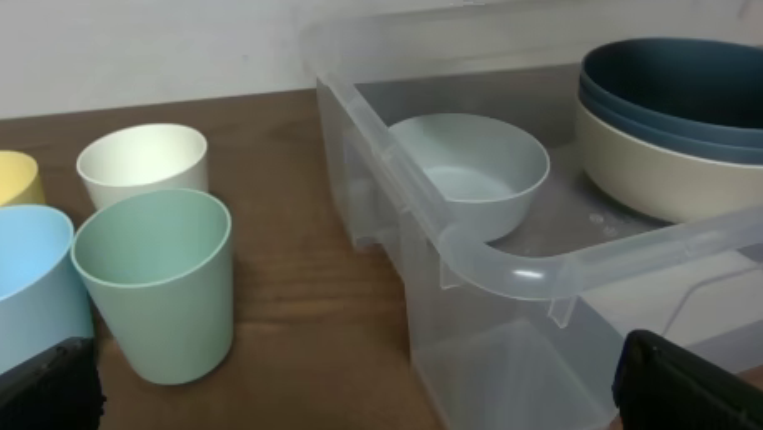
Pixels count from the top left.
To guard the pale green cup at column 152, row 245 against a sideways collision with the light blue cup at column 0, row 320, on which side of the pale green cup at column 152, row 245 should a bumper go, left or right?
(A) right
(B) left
B
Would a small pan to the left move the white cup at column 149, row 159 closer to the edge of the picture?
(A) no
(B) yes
A
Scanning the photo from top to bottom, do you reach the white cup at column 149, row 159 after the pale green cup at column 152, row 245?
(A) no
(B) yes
A
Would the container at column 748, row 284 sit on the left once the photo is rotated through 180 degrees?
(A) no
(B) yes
B
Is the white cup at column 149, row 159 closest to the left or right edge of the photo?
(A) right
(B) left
B
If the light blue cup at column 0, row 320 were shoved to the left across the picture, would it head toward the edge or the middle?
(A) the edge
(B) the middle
A
